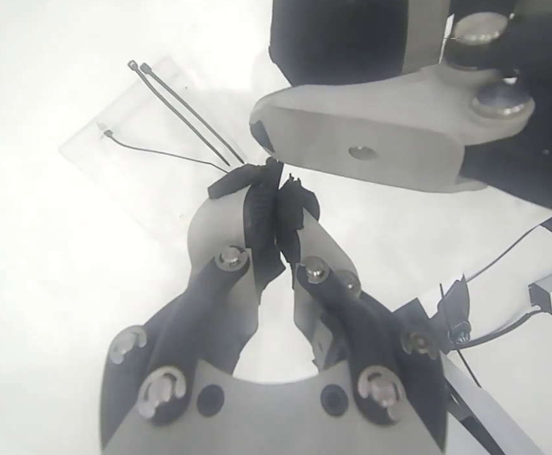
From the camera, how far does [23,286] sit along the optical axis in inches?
10.12

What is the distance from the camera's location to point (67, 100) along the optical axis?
20.2 centimetres

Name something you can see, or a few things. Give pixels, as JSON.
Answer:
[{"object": "zip tie", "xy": [219, 155]}]

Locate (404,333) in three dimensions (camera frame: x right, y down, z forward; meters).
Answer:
(0.033, 0.026, 0.077)

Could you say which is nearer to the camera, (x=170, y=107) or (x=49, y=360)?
(x=170, y=107)

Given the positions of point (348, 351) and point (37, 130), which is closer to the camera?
point (348, 351)

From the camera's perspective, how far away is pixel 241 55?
20.1 centimetres

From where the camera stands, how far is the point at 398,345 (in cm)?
7.5

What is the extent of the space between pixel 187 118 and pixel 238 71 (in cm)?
5.4

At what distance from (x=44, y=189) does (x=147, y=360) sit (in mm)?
225

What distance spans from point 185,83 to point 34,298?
0.229m

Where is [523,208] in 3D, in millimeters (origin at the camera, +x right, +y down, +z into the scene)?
(248, -22, 284)

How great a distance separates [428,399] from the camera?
6.6 centimetres

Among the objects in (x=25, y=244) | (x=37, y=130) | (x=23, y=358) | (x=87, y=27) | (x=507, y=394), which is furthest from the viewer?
(x=507, y=394)

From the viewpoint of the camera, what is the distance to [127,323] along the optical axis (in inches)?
11.19

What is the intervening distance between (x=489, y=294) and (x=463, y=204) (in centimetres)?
79.0

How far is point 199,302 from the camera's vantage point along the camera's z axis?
0.081 meters

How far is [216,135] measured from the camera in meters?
0.223
